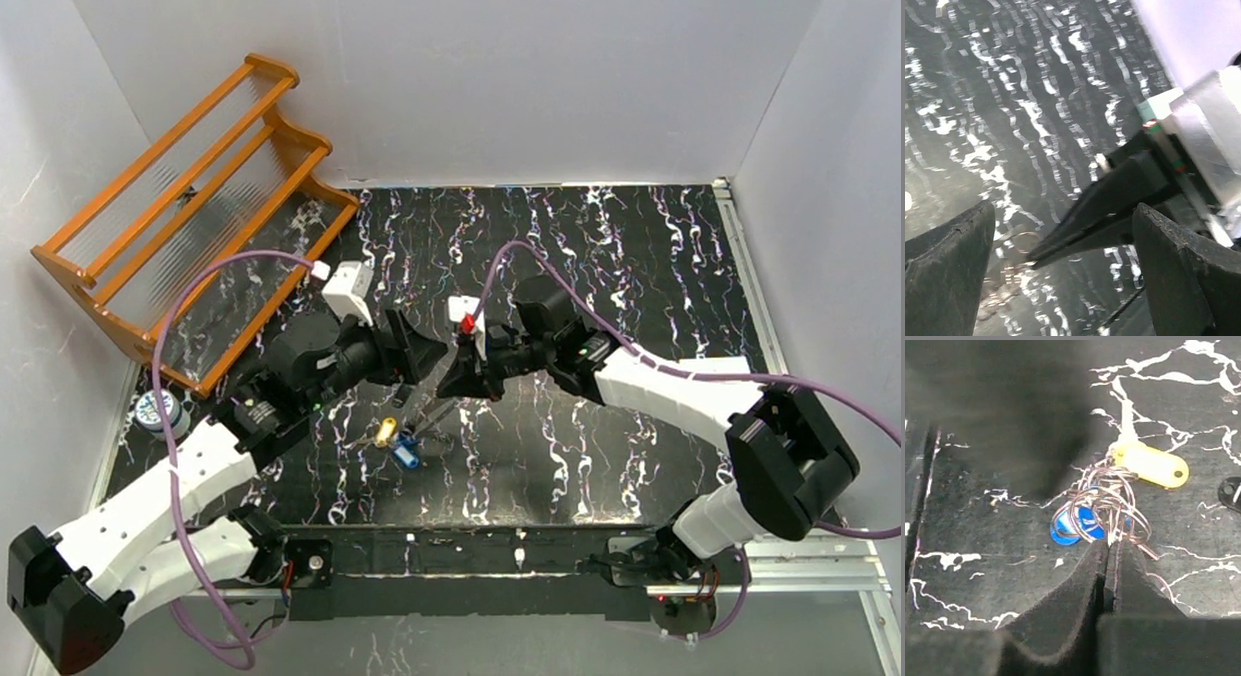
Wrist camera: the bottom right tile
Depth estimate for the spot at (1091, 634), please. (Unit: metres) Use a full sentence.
Seen from the camera, the spot at (1091, 634) lies at a depth of 0.077 m.

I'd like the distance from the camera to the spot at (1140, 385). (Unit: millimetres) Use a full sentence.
The z-distance from the camera to the spot at (1140, 385) is 326 mm.

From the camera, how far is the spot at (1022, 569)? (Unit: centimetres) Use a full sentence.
The estimated depth of the spot at (1022, 569) from the camera is 30.5 cm.

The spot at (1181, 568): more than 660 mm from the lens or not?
no

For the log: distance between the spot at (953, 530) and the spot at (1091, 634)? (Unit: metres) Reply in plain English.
Straight-line distance, the spot at (953, 530) to the spot at (1091, 634): 0.260 m.

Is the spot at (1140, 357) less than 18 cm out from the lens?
no

